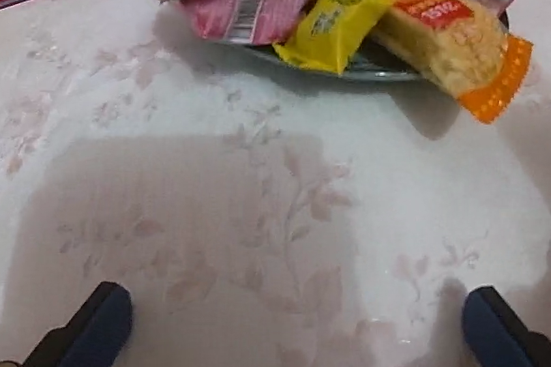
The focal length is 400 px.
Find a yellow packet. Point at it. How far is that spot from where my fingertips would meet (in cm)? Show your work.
Where the fingertips would meet: pixel (294, 276), depth ≈ 13.1 cm
Yellow packet: pixel (325, 41), depth ≈ 14.0 cm
Ahead = object depth - fingertip depth = 14.0 - 13.1 = 0.9 cm
Right of the fingertips ≈ 1.1 cm
Down from the fingertips ≈ -8.3 cm
Straight-line distance = √(ahead² + right² + down²) = √(0.9² + 1.1² + (-8.3)²) = 8.4 cm
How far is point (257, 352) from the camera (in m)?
0.11
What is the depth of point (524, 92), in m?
0.18
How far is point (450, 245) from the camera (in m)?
0.13
